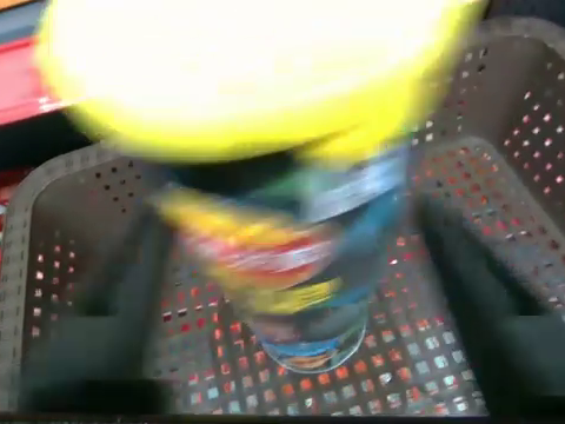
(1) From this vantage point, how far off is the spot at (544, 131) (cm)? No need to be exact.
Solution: 26
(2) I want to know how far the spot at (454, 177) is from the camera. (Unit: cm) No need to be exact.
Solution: 29
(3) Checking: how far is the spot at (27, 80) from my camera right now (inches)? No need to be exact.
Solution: 9
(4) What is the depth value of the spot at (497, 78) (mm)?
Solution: 272
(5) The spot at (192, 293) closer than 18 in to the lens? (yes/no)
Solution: Yes
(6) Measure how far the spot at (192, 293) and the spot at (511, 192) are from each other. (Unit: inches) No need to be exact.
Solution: 10
